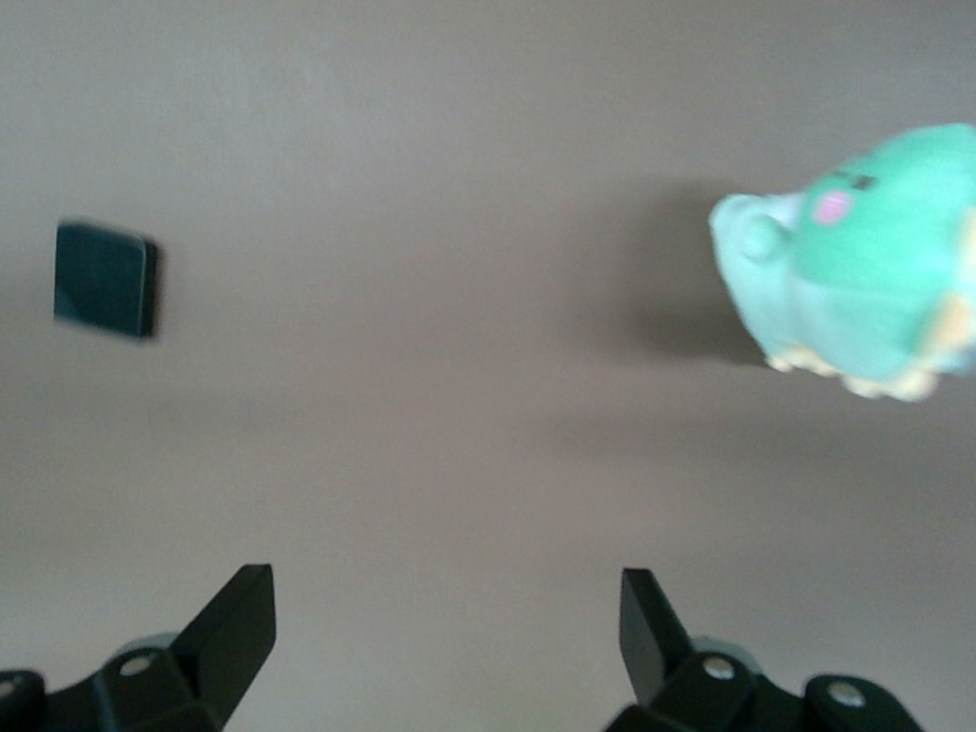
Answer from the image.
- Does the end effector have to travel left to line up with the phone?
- Yep.
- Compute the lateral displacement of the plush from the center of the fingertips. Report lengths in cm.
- Right: 19.4 centimetres.
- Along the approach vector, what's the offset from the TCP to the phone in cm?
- 30.6 centimetres.
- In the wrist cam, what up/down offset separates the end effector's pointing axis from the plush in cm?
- Up: 9.9 centimetres.
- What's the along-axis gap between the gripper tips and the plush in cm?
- 13.2 centimetres.
